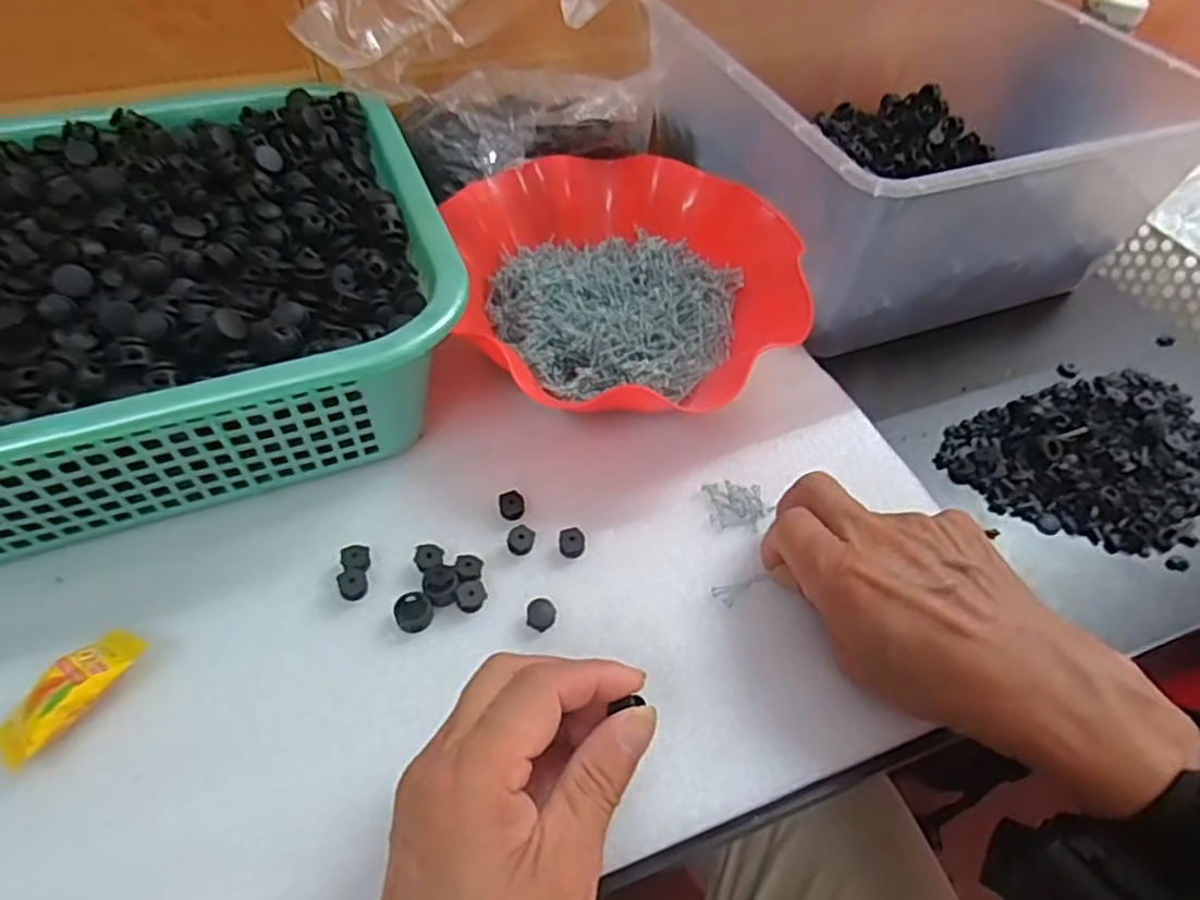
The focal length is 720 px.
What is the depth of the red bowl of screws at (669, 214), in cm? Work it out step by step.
Opposite edges: (452, 330), (812, 328)
True size ≈ 22.7 cm
Size in the image = √((812 - 452)² + (330 - 328)²) = 360 px
Distance = focal length · true size / size in the image = 720 · 22.7 / 360 = 45.4 cm
